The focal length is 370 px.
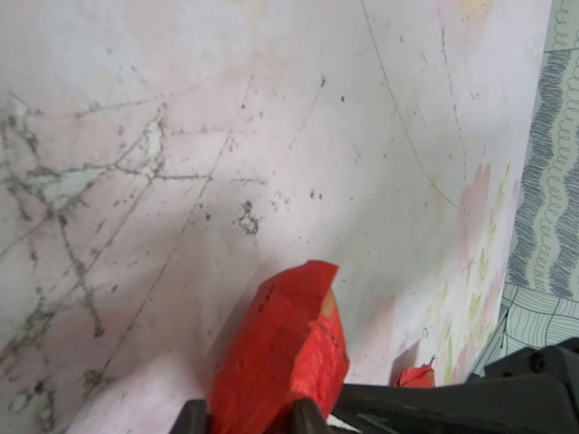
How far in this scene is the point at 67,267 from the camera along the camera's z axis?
82mm

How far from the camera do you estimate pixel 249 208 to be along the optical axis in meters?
0.128

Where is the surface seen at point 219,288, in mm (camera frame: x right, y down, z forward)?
(-25, 23, 123)

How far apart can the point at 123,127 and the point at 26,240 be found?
3.3cm

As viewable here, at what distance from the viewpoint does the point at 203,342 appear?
4.79 inches

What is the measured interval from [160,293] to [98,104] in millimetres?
52

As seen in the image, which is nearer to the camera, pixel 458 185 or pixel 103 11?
pixel 103 11

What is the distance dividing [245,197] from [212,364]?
5.6 cm

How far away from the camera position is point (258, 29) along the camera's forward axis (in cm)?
11.8

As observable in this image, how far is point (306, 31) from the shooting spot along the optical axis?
136mm

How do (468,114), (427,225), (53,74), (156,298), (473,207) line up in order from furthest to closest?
(473,207)
(468,114)
(427,225)
(156,298)
(53,74)

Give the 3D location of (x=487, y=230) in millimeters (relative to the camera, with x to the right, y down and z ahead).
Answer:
(221, 14, 446)

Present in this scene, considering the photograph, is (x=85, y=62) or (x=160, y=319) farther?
(x=160, y=319)

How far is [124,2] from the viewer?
0.270 ft

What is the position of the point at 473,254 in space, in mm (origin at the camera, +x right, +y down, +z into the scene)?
(190, 37, 412)

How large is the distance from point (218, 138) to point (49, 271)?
0.058 m

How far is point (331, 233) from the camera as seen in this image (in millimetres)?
175

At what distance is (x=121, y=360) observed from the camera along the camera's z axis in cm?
9.7

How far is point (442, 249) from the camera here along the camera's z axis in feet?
1.049

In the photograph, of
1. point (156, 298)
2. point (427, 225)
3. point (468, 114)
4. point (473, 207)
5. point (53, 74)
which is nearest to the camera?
point (53, 74)

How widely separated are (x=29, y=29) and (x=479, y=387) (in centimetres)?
16.6

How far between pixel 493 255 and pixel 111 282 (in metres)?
0.511

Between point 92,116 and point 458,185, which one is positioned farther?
point 458,185
